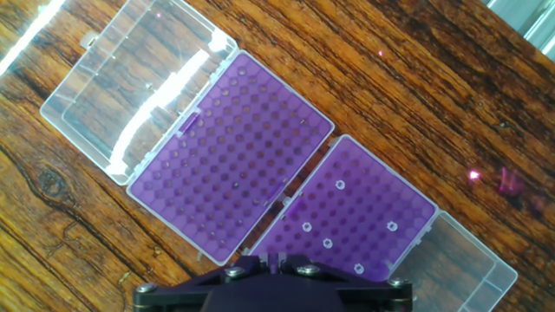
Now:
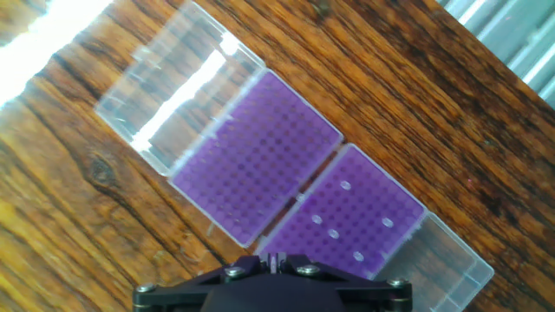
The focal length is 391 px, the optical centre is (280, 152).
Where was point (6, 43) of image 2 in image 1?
out of view
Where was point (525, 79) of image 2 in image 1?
[544, 49]
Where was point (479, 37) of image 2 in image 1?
[488, 4]
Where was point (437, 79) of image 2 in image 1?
[442, 55]
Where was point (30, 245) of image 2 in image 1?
out of view
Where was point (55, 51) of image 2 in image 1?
out of view
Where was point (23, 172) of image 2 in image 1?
out of view
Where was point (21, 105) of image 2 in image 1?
out of view
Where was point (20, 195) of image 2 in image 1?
out of view
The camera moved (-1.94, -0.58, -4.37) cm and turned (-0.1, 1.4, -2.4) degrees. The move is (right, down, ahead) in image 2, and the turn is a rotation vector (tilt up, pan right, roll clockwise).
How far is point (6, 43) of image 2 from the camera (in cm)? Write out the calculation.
In image 1: out of view, so can't triangulate
Depth by eye ≈ 35.2 cm
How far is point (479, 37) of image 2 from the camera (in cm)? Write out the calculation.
In image 1: (488, 4)
Lens distortion: small
With the camera's turn undone = (488, 4) rotated by (0.1, -1.4, 2.4) degrees = (482, 14)
Shift in y = 14 − 37 = -23 px
Pixels from centre = 14 − 152 = -138 px
Depth = (focal length × move down − pixels from centre × move ahead) / shift = (391 × (-0.58) − (-138) × (-4.37)) / (-23) = (-226.78 − 603.06) / (-23) = -829.84 / (-23) = 36.1 cm
